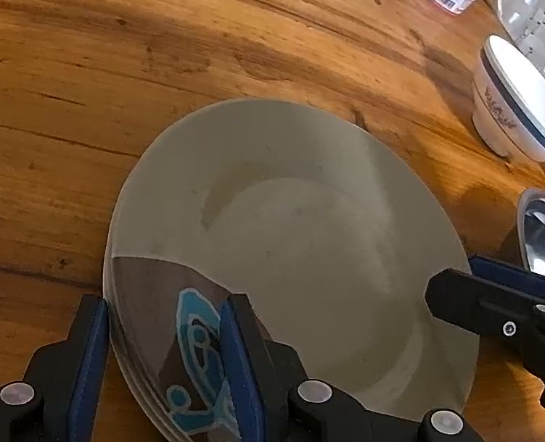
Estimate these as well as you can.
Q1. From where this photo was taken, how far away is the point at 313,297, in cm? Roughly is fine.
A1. 16 cm.

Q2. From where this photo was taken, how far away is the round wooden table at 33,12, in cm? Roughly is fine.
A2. 19 cm.

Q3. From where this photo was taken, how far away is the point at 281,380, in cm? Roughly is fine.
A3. 9 cm.

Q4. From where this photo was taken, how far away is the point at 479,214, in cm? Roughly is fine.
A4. 28 cm.

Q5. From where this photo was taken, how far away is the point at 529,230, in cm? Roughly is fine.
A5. 27 cm.

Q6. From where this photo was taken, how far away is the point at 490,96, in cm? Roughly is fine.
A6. 30 cm.

